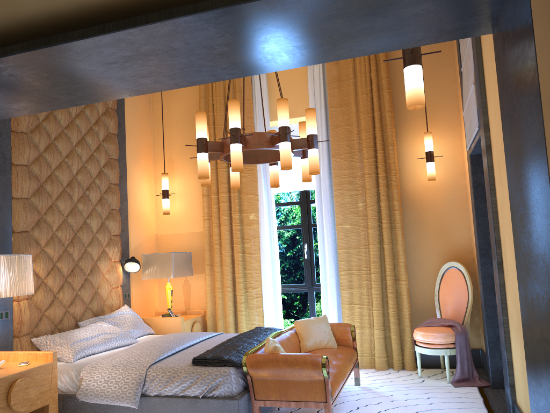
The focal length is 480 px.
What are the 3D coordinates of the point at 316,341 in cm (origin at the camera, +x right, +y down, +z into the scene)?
(39, 118, 450)

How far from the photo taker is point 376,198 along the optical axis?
17.5 ft

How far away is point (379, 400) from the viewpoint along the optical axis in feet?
13.6

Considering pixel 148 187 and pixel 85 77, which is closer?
pixel 85 77

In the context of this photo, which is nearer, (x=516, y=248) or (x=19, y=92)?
(x=516, y=248)

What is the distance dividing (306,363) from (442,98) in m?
3.58

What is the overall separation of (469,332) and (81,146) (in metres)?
4.40

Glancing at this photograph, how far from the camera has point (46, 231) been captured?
4.36m

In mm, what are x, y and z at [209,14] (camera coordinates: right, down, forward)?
(-217, -666, 1569)

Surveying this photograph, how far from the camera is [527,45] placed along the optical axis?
52.4 inches

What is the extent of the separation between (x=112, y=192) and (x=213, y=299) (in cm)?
176

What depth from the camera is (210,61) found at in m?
1.94

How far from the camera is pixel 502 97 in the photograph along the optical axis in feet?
5.73

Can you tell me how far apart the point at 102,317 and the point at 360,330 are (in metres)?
2.78

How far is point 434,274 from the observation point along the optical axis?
531cm

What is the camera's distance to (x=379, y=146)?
5.36 metres

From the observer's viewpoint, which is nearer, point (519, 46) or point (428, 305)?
point (519, 46)

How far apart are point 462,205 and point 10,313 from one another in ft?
15.0

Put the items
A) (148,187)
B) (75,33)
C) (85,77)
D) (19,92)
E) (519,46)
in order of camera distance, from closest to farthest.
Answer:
(519,46), (75,33), (85,77), (19,92), (148,187)

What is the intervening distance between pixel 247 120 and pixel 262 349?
123 inches

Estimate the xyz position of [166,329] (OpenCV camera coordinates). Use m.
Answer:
(-1.24, 1.29, 5.45)

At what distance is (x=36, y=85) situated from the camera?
209 centimetres

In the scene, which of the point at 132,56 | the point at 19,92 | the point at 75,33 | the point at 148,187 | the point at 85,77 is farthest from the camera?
the point at 148,187
